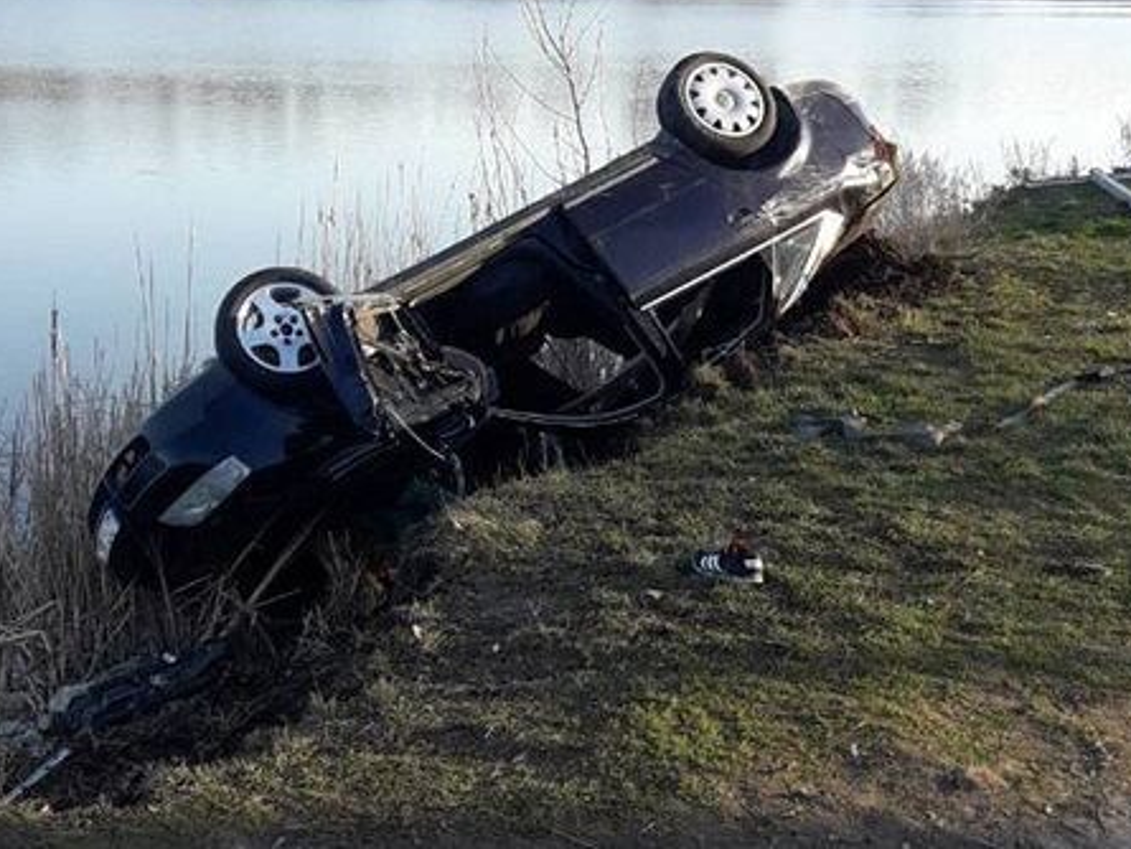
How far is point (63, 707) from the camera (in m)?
6.221
